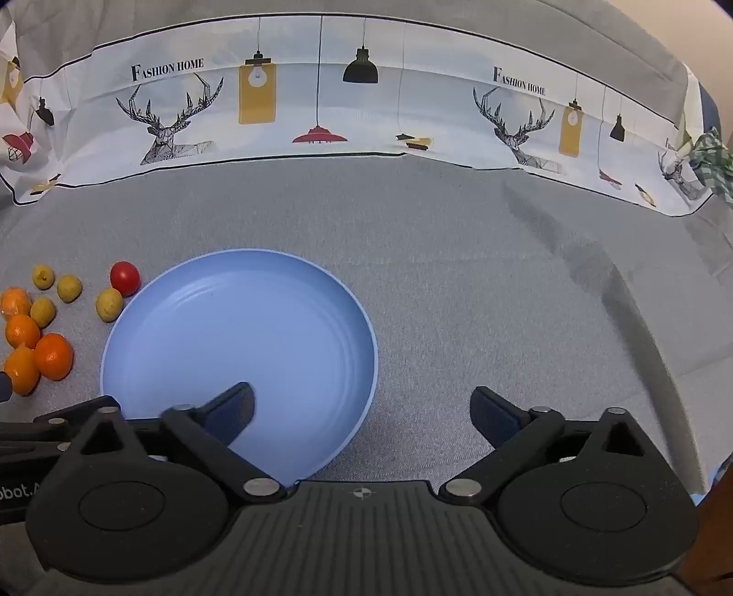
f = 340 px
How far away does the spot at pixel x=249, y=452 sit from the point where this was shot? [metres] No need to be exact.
0.19 m

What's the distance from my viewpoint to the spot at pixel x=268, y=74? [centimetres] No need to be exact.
43 cm

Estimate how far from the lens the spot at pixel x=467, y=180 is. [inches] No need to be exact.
17 in

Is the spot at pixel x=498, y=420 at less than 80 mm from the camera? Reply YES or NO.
NO

